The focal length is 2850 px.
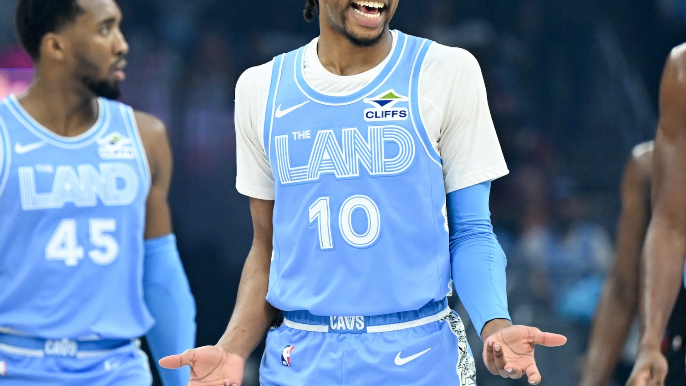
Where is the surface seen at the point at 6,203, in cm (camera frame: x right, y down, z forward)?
(-114, 4, 965)

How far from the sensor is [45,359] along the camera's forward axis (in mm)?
9533

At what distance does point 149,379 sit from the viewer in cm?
980

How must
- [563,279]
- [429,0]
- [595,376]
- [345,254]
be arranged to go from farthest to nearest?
[429,0] > [563,279] > [595,376] > [345,254]

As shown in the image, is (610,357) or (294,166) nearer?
(294,166)

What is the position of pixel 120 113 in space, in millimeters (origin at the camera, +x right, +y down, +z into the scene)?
(-799, -284, 10264)

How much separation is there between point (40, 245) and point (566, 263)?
12577 millimetres

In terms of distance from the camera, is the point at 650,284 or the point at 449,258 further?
the point at 650,284

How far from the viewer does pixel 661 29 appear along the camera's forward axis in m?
25.7

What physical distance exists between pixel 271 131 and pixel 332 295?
1.73 ft

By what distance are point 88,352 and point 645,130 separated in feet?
48.8

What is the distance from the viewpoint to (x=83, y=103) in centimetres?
1018

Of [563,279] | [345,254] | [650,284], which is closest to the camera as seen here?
[345,254]

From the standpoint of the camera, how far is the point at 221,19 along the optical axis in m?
27.1

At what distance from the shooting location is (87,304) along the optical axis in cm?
963

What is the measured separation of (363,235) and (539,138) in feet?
58.2

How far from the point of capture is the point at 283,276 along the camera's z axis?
7325mm

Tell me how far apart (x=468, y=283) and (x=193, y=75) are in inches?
716

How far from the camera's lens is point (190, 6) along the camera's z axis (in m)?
27.7

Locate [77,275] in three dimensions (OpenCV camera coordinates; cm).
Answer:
(-90, 28, 963)

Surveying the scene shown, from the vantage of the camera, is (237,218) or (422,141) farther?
(237,218)

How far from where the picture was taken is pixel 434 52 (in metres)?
7.47

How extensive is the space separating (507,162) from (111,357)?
1500 cm
